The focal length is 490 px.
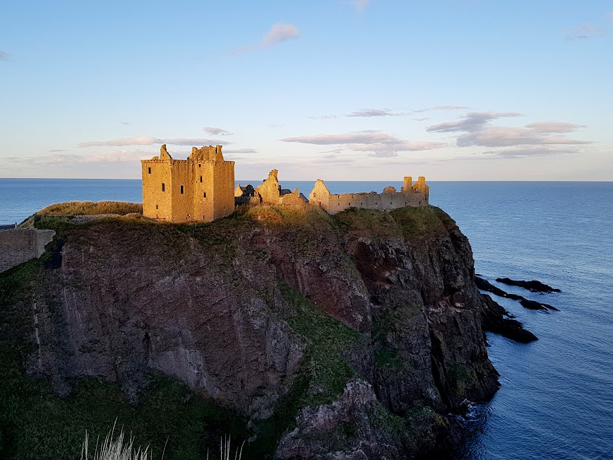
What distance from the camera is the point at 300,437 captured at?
45.4 meters

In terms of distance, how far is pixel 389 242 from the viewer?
67.6 m

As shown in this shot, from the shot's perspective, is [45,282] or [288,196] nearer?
[45,282]

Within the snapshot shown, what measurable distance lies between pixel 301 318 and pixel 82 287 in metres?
22.9

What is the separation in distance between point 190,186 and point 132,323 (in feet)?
57.0

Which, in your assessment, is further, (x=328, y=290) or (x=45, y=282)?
(x=328, y=290)

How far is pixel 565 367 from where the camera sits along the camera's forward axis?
7023 centimetres

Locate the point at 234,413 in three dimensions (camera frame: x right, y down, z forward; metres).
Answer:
(-7.25, 18.52, 49.17)

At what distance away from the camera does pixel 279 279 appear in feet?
184

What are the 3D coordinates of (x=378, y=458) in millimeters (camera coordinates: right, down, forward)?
(6833, 21765, 46691)

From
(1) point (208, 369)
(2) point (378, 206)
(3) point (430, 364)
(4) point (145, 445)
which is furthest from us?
(2) point (378, 206)

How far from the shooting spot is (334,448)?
149 feet

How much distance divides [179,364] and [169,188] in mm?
19657

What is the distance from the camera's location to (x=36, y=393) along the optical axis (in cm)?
4162

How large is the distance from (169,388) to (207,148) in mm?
27550

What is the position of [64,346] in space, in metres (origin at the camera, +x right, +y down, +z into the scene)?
(-23.02, 11.10, 45.82)

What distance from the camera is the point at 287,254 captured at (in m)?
57.5

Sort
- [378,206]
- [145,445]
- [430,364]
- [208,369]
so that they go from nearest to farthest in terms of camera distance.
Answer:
[145,445]
[208,369]
[430,364]
[378,206]

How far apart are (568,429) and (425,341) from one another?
58.7 ft

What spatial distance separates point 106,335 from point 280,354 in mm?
17623

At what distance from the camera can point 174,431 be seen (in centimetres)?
4503

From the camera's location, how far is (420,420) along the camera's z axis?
5387 centimetres

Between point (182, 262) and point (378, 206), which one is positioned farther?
point (378, 206)
